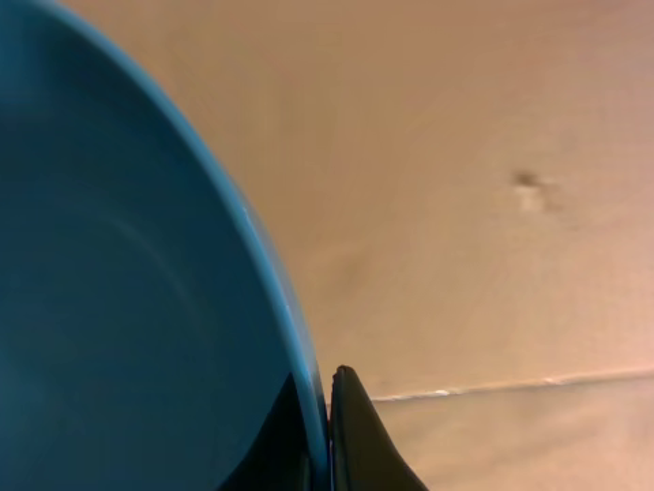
The point at (82, 225) or the point at (374, 150): which one is farther away from the camera?
[a] the point at (82, 225)
[b] the point at (374, 150)
Answer: [b] the point at (374, 150)
Is the point at (292, 122) nearer to the camera than the point at (187, 224), or the other way round?
[a] the point at (187, 224)
[b] the point at (292, 122)
Answer: [a] the point at (187, 224)
depth from camera for the point at (188, 370)
[a] 19.0 cm
[b] 12.7 cm
[c] 28.5 cm
[d] 8.4 cm
Answer: [b] 12.7 cm
Please report the distance between the lens and the point at (237, 107).
[a] 26.0 cm
[b] 44.4 cm
[c] 15.2 cm
Answer: [a] 26.0 cm
